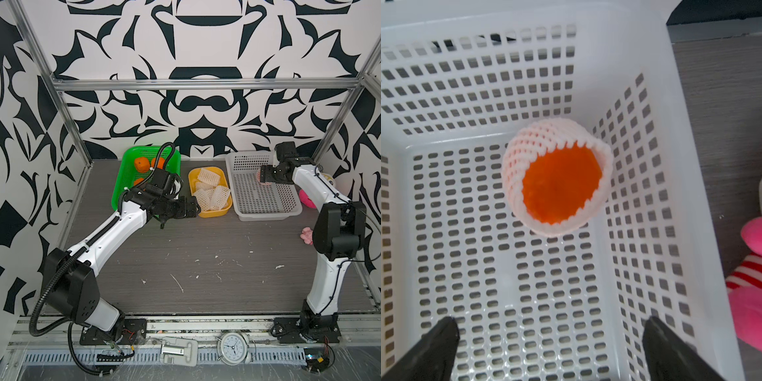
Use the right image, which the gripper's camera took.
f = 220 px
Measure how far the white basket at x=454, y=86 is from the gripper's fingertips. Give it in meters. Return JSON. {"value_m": 0.179}
